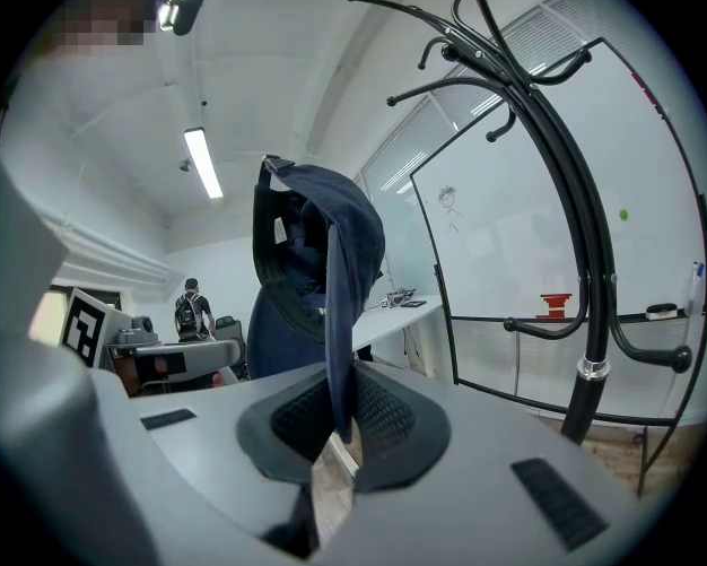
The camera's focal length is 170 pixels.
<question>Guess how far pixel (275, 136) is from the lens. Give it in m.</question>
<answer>1.940 m</answer>
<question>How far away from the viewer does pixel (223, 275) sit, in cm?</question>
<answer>300.3 cm</answer>
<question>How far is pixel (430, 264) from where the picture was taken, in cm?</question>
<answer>132.2 cm</answer>
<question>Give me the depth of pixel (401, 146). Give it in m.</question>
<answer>1.262 m</answer>
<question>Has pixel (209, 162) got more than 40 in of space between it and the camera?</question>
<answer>yes</answer>
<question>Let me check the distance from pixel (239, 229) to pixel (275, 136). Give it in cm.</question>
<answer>202.3 cm</answer>
